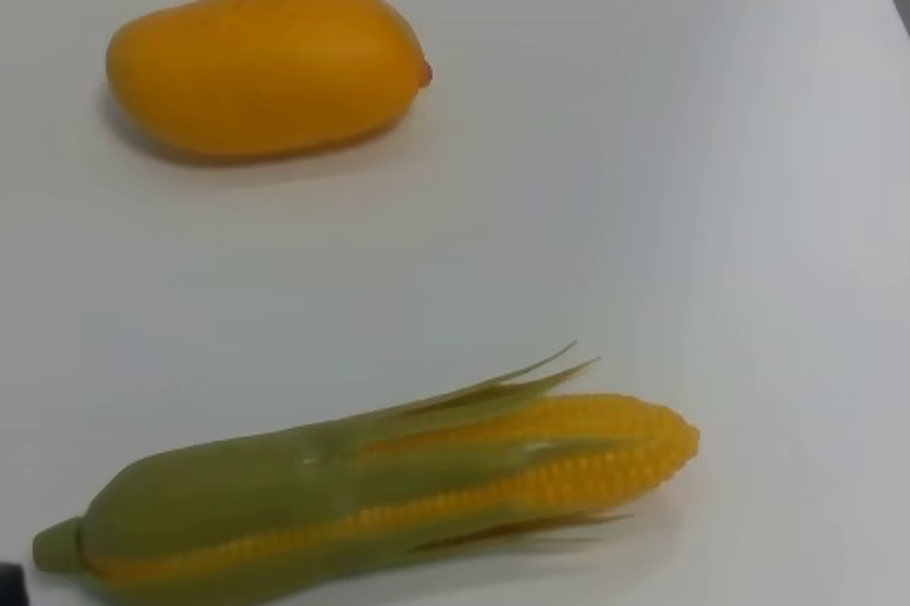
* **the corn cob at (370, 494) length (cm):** 20.1
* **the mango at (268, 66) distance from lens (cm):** 44.6
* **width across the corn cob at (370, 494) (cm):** 4.7
